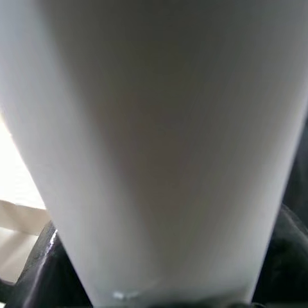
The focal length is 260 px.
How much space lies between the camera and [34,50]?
34 millimetres

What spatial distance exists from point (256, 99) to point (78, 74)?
0.095ft

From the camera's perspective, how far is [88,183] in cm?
4.6

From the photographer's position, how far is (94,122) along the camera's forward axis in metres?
0.039

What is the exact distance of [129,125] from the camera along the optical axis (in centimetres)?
4.0

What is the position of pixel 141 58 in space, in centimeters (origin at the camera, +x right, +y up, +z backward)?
(-0.2, 1.3, -3.6)

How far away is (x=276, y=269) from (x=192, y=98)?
0.049 meters

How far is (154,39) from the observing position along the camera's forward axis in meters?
0.035

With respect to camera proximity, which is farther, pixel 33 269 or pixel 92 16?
pixel 33 269

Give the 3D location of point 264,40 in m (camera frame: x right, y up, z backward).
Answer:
(0.016, 0.017, -0.039)

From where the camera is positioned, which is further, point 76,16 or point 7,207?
point 7,207

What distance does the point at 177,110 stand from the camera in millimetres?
41

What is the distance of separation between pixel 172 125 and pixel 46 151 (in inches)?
0.86

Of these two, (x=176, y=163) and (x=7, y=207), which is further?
(x=7, y=207)

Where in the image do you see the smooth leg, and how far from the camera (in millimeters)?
[151, 140], 42 millimeters

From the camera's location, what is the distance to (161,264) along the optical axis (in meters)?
0.058

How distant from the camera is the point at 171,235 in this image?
5.4cm
